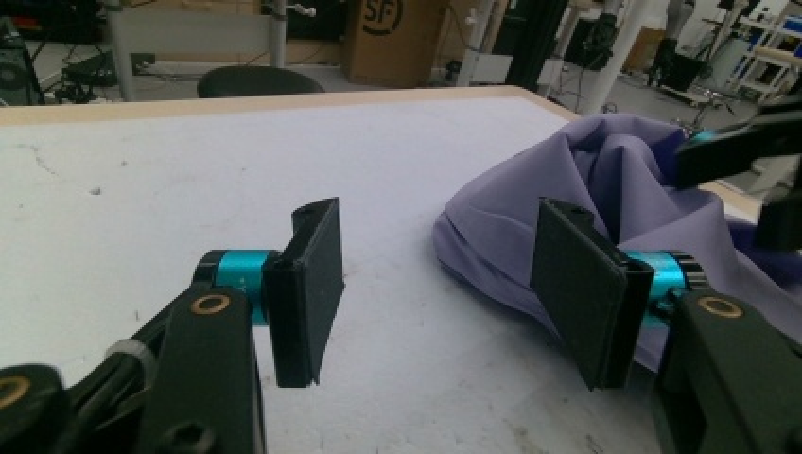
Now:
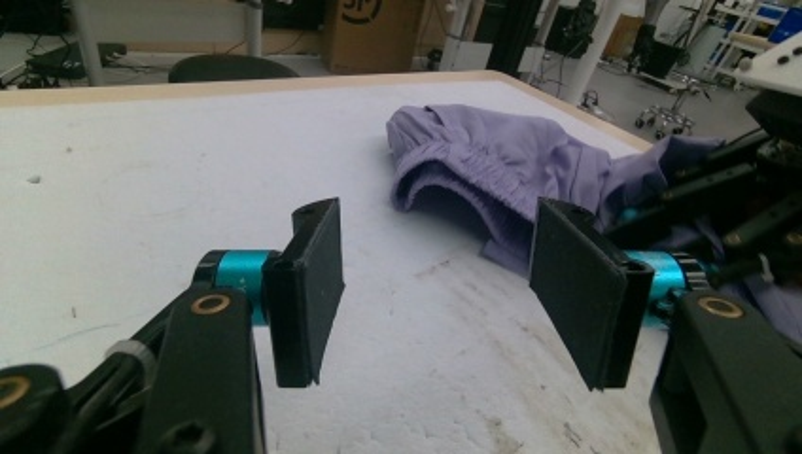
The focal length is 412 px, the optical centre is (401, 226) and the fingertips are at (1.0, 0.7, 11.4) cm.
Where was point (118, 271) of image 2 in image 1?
[173, 278]
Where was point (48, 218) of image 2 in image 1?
[109, 228]
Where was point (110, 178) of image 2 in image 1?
[161, 191]
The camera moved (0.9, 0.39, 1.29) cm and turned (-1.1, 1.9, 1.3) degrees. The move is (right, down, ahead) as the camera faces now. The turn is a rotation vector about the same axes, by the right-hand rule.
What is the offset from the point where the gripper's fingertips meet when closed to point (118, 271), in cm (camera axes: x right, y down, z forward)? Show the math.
In image 1: (173, 278)
Lens distortion: small
Without the rotation = (173, 278) rotated by (1.1, -1.9, -1.3) degrees = (157, 276)
Disparity in x = 157 - 118 = 39 px
Pixels from centre = 157 - 401 = -244 px
Depth = (focal length × move right - pixels from centre × move ahead) / disparity = (412 × 0.9 - (-244) × 1.29) / 39 = (370.8 - (-314.76)) / 39 = 685.56 / 39 = 17.6 cm
Right of the camera = (x - centre x) × depth / focal length = (118 - 401) × 17.6 / 412 = -12.1 cm
Down from the camera = (y - centre y) × depth / focal length = (271 - 226) × 17.6 / 412 = 1.9 cm
Offset = (right, down, depth) - fingertips = (-12.1, 1.9, 17.6) - (1.0, 0.7, 11.4) = (-13.1, 1.2, 6.2) cm
Would the fingertips close on that exact spot? no
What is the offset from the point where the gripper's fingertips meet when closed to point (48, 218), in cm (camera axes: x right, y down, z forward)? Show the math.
In image 1: (109, 228)
Lens distortion: small
Without the rotation = (109, 228) rotated by (1.1, -1.9, -1.3) degrees = (88, 227)
Disparity in x = 88 - 48 = 40 px
Pixels from centre = 88 - 401 = -313 px
Depth = (focal length × move right - pixels from centre × move ahead) / disparity = (412 × 0.9 - (-313) × 1.29) / 40 = (370.8 - (-403.77)) / 40 = 774.57 / 40 = 19.4 cm
Right of the camera ≈ -16.8 cm
Down from the camera ≈ -0.4 cm
Offset = (right, down, depth) - fingertips = (-16.8, -0.4, 19.4) - (1.0, 0.7, 11.4) = (-17.8, -1.1, 8.0) cm
Would the fingertips close on that exact spot? no
